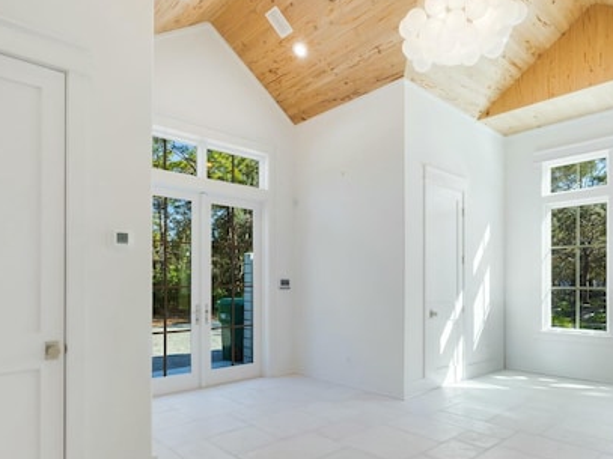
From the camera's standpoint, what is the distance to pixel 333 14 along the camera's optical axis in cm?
436

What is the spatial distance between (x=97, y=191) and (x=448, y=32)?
2393 mm

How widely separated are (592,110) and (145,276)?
5.36 meters

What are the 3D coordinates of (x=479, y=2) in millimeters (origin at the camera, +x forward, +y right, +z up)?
(2765, 1070, 1387)

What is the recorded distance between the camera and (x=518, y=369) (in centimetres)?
560

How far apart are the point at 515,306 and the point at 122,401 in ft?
16.8

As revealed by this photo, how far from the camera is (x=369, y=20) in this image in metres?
4.26

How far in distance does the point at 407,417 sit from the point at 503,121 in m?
3.91

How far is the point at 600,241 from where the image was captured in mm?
5158

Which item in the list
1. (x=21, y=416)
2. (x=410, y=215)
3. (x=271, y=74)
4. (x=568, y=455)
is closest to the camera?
(x=21, y=416)

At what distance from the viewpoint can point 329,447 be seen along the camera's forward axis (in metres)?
3.04

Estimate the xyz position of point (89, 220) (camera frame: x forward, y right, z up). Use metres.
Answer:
(2.45, -1.21, 0.04)

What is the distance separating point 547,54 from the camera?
497 centimetres

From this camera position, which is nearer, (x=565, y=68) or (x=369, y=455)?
(x=369, y=455)

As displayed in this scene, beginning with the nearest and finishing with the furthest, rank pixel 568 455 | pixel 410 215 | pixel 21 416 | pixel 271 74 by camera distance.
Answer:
pixel 21 416
pixel 568 455
pixel 410 215
pixel 271 74

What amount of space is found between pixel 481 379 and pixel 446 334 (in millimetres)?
831

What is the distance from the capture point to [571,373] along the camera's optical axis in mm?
5132

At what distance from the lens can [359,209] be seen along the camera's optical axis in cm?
494

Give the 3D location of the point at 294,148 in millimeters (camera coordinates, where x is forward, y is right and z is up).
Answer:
(5865, -155, 1058)

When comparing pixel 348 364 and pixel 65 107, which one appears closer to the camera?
pixel 65 107

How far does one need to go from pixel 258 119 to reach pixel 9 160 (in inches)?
140

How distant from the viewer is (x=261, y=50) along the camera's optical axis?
5.17m

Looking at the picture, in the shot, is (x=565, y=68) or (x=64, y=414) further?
(x=565, y=68)
